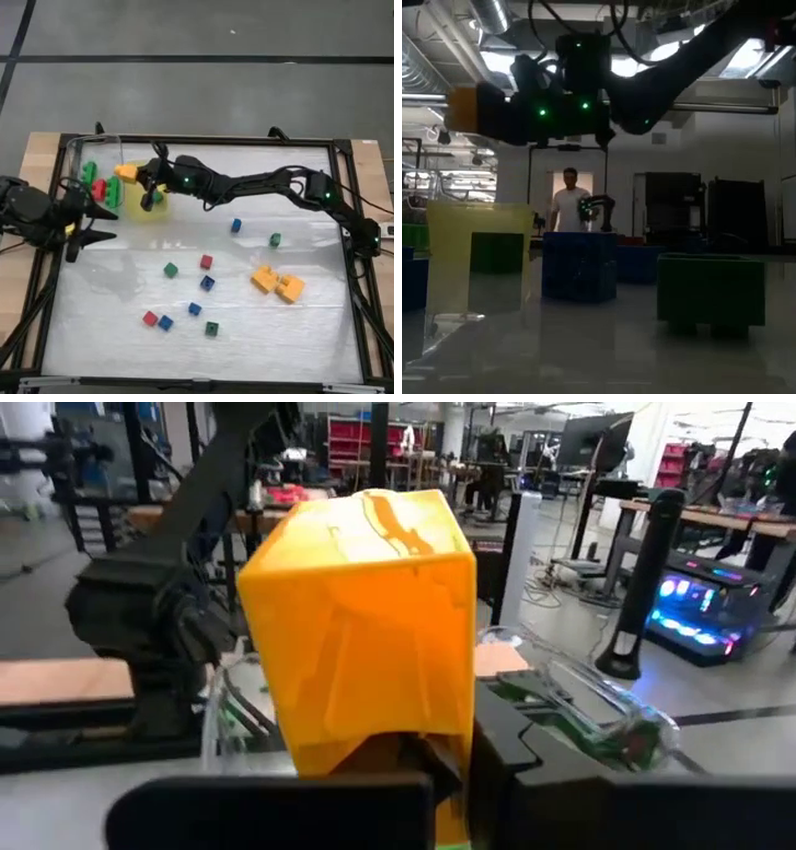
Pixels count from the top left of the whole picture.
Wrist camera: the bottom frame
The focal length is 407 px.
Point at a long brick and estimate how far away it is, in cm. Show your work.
Pixel: (361, 626)
Endpoints: (251, 634), (474, 634)
Span in pixels = 474 - 251 = 223 px
Real span ≈ 3.6 cm
Distance from the camera = focal length · real span / span in pixels = 407 · 3.6 / 223 = 6.6 cm
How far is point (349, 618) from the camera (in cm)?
6.5
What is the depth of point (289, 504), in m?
1.63
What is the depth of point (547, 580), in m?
3.61
